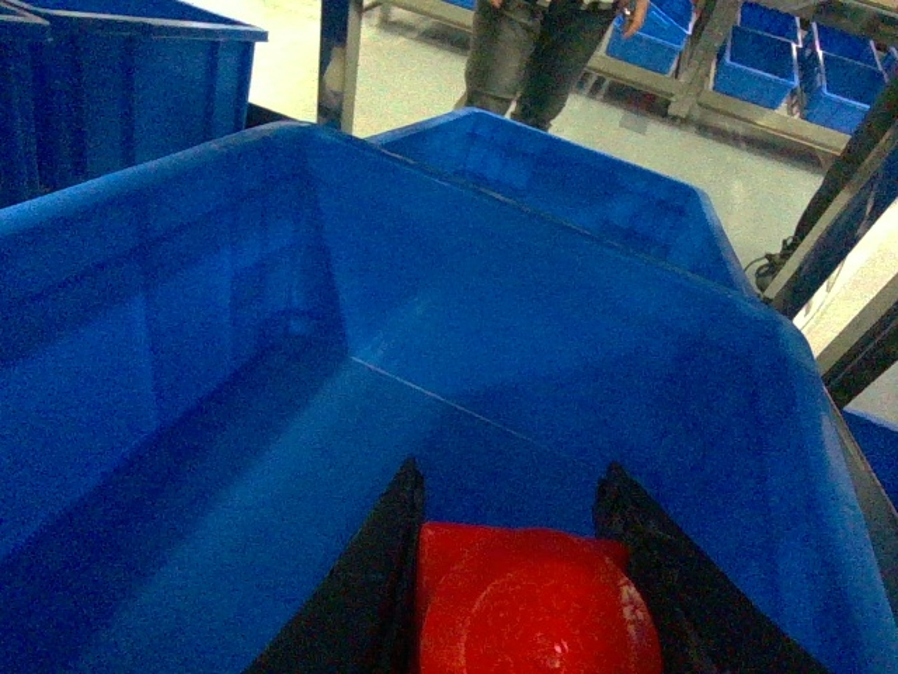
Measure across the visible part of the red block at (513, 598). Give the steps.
Physical size ~ 2.7 cm
Edges: (417, 598), (641, 598)
Apparent size = 641 - 417 = 224 px
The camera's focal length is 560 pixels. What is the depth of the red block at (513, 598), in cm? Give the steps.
Depth = focal length * physical size / apparent size = 560 * 2.7 / 224 = 6.8 cm
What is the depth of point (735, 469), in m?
0.291
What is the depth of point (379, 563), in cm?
7.2
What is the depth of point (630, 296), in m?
0.335
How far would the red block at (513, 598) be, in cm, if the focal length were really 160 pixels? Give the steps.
Depth = focal length * physical size / apparent size = 160 * 2.7 / 224 = 1.9 cm
